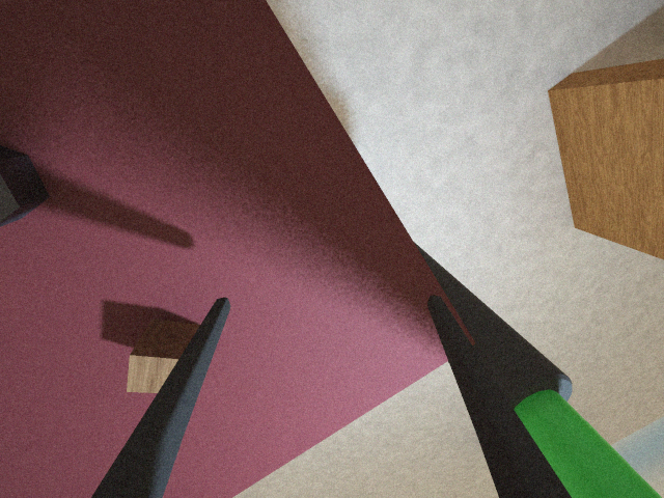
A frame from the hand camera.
The photo places pixel column 286, row 109 at a depth of one hundred twenty-seven millimetres.
The distance from the camera to the block located at column 158, row 354 is one hundred forty-two millimetres.
From the camera, pixel column 588, row 42 is more distant than pixel column 138, row 351 by seven hundred ninety-seven millimetres.
The actual distance between pixel column 343, row 141 and the block located at column 158, row 354 is close to one hundred fifty-three millimetres.
The camera depth at pixel column 350, row 362 is two hundred fourteen millimetres.
From the lens, pixel column 319, row 142 is about one hundred thirty-six millimetres away.
Measured in 3D, the distance from pixel column 138, row 351 to pixel column 588, row 42 is one thousand five hundred twenty-four millimetres.
The camera sees pixel column 343, row 141 at a depth of one hundred thirty-eight millimetres.
